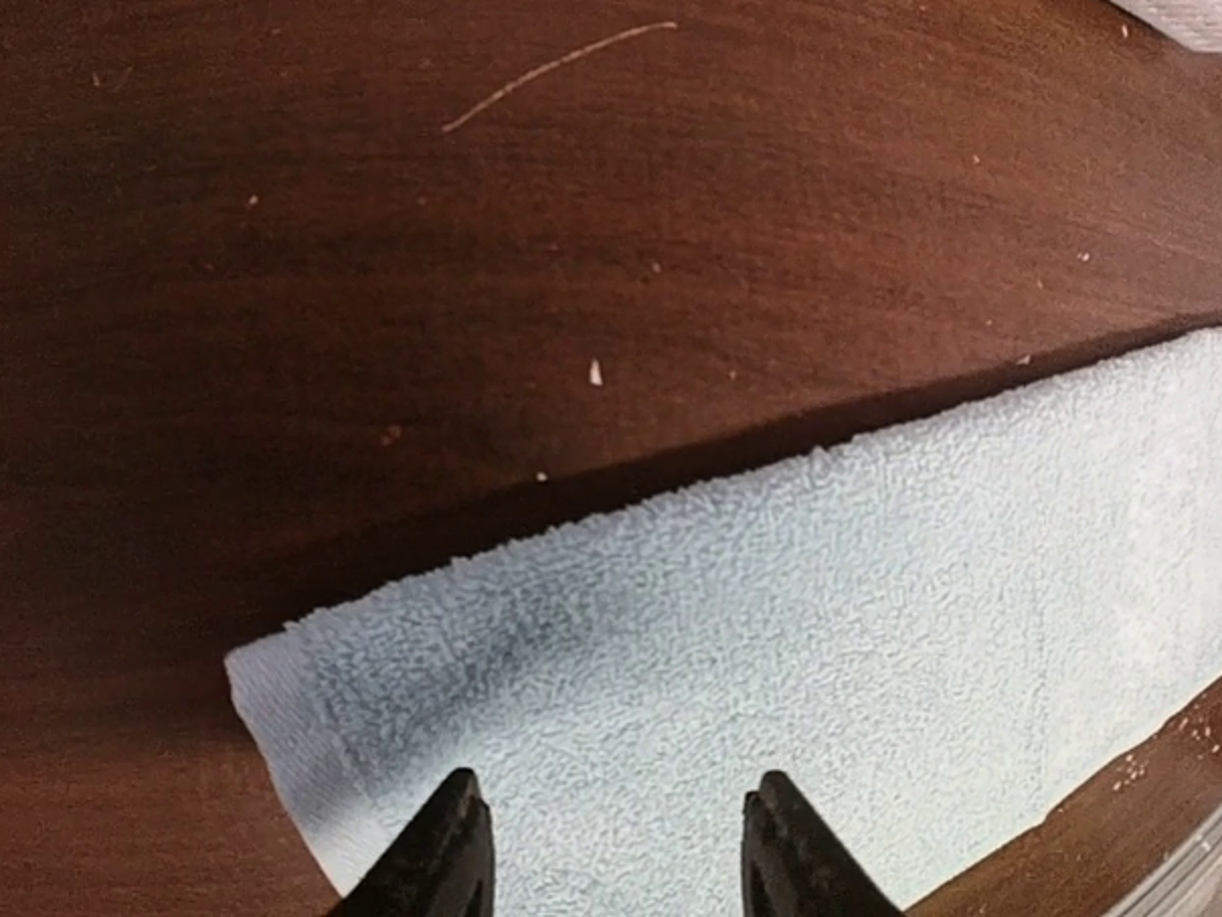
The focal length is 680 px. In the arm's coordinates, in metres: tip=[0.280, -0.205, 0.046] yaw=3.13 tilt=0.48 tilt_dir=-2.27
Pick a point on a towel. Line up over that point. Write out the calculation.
Towel: pixel (927, 618)
Spot straight below the gripper: (555, 703)
Gap right in the image ≈ 0.097 m
Gap up in the image ≈ 0.007 m
Image right, in the arm's axes = (cos(yaw), sin(yaw)) = (cos(3.13), sin(3.13)) = (-1.000, 0.012)
Image up, in the arm's axes = (-sin(yaw), cos(yaw)) = (-0.012, -1.000)
Move = gap right × image right + gap up × image up = 0.097 × (-1.000, 0.012) + 0.007 × (-0.012, -1.000) = (-0.097, -0.006) m
Target = tip + move = (0.280, -0.205) + (-0.097, -0.006) = (0.183, -0.211) m
Distance to move = √((-0.097)² + (-0.006)²) = 0.097 m
Lined up before moving (within 0.02 m)? 0.097 ≥ 0.02, so no
